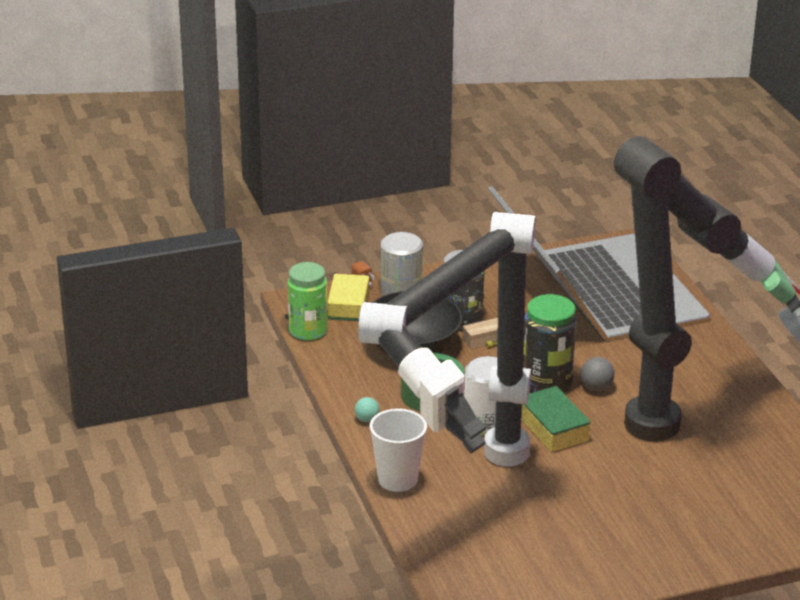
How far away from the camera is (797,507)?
301.3 centimetres

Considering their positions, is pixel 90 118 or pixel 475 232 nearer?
pixel 475 232

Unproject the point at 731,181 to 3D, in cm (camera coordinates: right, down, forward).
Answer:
(97.5, -34.8, 578.2)

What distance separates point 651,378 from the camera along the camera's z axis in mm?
3109

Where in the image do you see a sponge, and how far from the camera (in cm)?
[555,419], 313.4 cm

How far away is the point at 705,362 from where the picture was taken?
10.968ft

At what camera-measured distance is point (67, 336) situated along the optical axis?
15.083ft

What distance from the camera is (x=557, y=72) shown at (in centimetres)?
631.6

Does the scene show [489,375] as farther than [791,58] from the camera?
No

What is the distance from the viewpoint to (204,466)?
461.0cm

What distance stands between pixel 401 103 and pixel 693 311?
2.229m

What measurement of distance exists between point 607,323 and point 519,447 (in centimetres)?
42.7

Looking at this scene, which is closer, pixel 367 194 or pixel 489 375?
pixel 489 375

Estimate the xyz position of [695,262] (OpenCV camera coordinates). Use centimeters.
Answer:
(81.1, -10.3, 539.7)

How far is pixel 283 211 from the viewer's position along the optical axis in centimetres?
560.7

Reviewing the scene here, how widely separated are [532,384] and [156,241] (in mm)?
1582

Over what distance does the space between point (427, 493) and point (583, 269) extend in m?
0.703

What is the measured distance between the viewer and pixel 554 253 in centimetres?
361.8
